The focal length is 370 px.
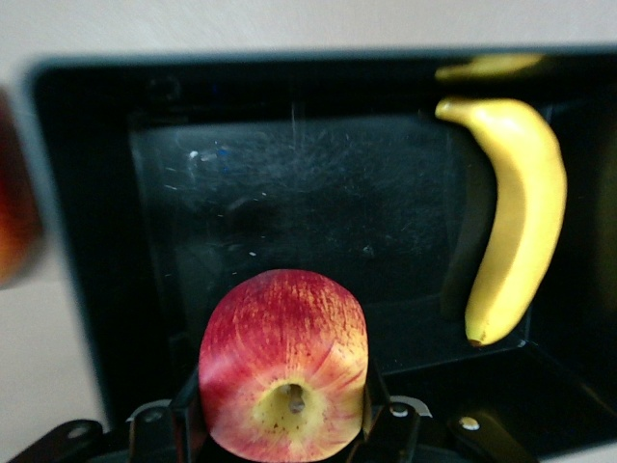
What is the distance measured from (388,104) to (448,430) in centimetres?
21.3

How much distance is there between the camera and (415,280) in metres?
0.300

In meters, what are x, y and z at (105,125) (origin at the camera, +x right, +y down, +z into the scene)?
(-0.108, -0.058, 0.195)

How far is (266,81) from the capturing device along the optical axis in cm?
18.0

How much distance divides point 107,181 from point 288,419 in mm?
144

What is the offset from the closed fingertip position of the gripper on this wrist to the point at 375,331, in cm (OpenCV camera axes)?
(6.2, 1.6, 14.0)

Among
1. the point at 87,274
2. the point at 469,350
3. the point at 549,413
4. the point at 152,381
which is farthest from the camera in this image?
the point at 469,350

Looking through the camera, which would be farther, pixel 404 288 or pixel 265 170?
pixel 404 288

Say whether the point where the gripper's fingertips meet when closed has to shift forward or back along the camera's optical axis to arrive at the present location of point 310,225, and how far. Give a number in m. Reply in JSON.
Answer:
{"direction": "forward", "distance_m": 0.105}

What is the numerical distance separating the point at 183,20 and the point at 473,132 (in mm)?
202

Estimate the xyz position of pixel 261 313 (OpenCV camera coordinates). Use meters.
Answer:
(-0.019, 0.029, 0.140)

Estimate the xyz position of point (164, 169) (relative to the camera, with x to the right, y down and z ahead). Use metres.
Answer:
(-0.094, -0.043, 0.239)

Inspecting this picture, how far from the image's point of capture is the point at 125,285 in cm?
19.9

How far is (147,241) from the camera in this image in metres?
0.246

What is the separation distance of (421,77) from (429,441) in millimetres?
174

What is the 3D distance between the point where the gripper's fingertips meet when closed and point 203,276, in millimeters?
122

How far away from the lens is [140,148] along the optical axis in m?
0.233

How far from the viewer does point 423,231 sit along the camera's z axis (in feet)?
0.953

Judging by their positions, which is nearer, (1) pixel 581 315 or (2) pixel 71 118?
(2) pixel 71 118

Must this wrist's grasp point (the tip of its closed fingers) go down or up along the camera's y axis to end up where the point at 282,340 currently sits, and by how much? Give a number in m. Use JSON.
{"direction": "up", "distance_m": 0.025}

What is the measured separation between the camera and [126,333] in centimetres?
19.4

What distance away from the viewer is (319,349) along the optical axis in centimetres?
13.2

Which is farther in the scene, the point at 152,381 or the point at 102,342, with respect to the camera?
the point at 152,381

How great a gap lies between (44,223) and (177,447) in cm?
18.4

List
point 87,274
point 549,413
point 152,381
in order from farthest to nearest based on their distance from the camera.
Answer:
1. point 549,413
2. point 152,381
3. point 87,274

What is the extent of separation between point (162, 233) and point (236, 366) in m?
0.149

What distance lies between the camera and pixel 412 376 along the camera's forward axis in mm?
313
